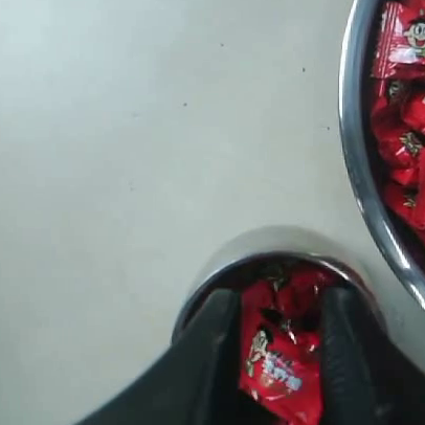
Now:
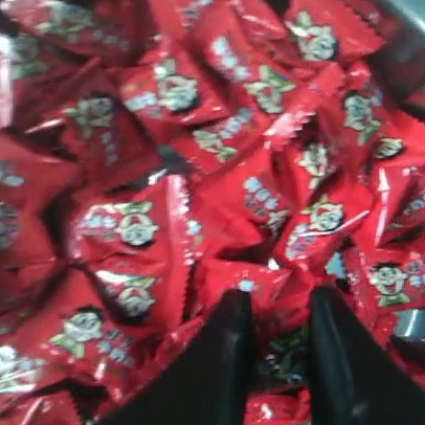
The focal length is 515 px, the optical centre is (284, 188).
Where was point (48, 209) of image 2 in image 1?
out of view
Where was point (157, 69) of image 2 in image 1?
out of view
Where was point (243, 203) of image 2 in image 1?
out of view
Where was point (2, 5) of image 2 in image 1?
out of view
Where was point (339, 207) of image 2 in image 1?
out of view
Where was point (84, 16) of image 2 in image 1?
out of view
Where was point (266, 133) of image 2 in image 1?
out of view
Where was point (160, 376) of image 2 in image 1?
on the gripper
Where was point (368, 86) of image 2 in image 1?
out of view
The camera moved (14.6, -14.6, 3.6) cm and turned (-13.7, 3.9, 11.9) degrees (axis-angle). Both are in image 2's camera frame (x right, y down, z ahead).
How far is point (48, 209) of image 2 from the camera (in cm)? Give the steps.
In image 1: out of view, so can't triangulate
Depth by eye ~ 16.8 cm
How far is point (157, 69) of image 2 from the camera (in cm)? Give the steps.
In image 1: out of view, so can't triangulate
Depth by eye ~ 15.0 cm
